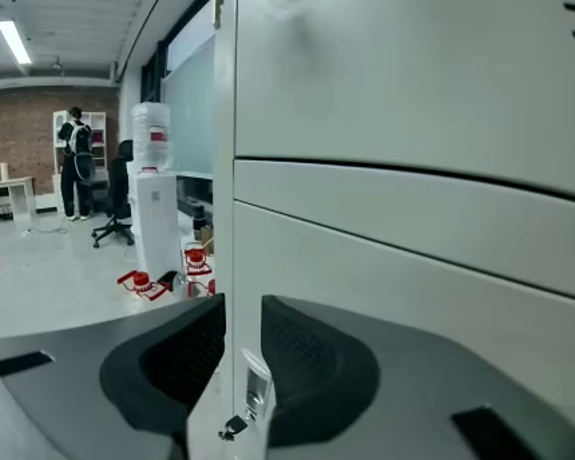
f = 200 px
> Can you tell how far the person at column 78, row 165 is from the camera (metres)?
1.918 m
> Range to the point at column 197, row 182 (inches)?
77.2 in
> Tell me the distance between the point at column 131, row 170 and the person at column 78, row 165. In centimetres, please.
225.3 cm
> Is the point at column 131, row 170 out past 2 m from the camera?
no
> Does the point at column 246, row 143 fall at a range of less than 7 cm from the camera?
no
